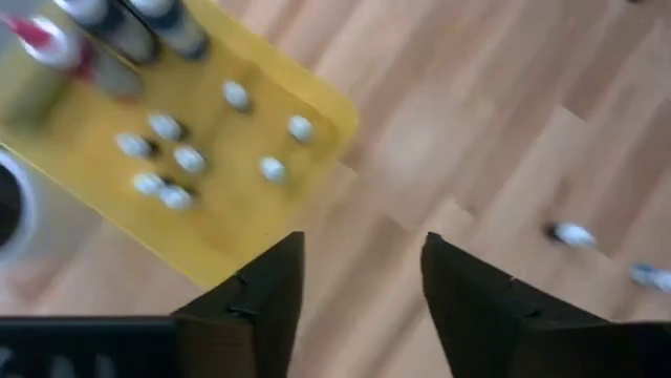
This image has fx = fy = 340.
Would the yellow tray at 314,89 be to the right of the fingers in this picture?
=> no
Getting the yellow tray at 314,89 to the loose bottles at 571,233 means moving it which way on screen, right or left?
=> right
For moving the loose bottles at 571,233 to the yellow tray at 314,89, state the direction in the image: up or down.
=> up
